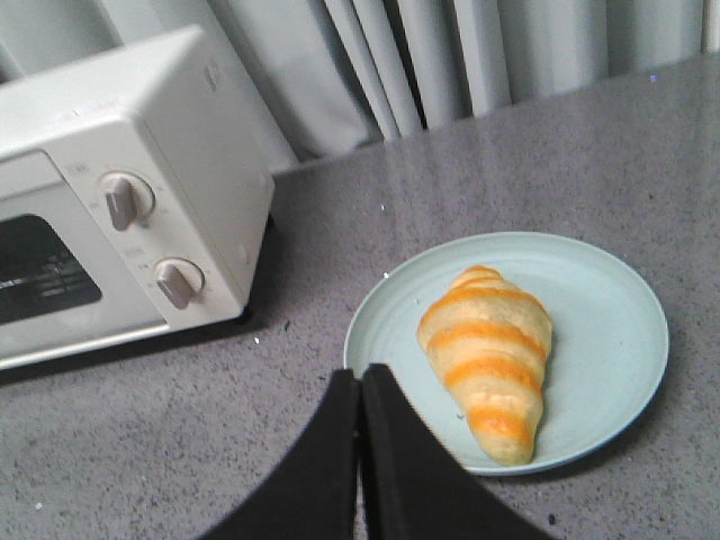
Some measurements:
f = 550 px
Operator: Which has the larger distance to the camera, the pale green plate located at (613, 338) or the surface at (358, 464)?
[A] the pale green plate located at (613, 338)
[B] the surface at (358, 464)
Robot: A
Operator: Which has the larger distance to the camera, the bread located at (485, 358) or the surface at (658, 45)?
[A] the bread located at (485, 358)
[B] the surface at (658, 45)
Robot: B
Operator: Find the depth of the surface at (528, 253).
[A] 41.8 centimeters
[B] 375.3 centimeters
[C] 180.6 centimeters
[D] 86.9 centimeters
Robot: A
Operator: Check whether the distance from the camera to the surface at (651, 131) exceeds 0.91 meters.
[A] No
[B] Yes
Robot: A
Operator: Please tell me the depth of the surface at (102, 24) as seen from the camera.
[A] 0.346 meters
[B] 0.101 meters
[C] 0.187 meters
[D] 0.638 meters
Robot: D
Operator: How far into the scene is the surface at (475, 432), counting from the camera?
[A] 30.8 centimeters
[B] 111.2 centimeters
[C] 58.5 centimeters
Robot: A
